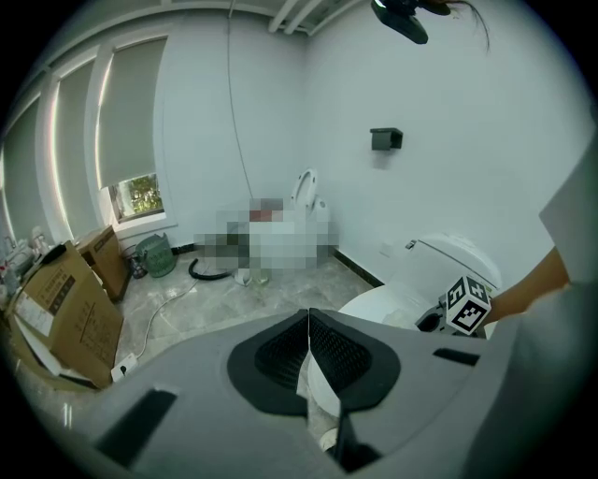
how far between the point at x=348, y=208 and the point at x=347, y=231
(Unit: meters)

around 0.205 m

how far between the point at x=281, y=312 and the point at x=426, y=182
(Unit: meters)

around 1.145 m

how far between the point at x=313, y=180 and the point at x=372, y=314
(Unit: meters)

around 0.842 m

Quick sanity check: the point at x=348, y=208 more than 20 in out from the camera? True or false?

true

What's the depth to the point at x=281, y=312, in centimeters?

around 83.8 cm

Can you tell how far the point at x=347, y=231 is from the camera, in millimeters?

around 1199 mm

